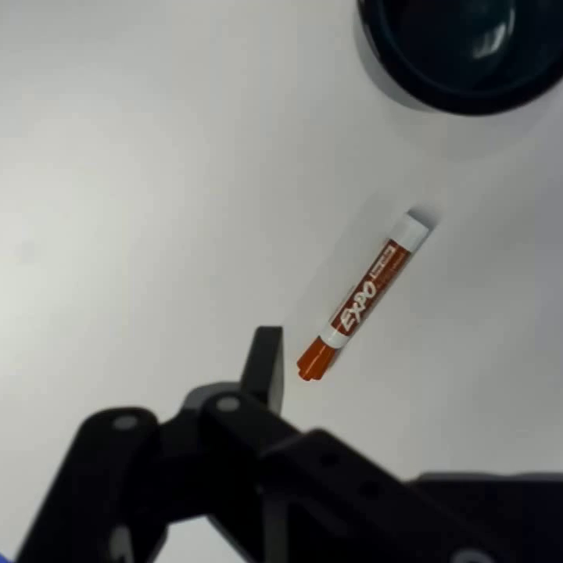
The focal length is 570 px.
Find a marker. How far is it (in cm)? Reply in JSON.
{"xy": [410, 231], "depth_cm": 35.0}
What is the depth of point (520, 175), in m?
0.346
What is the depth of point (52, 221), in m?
0.349
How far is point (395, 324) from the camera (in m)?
0.367
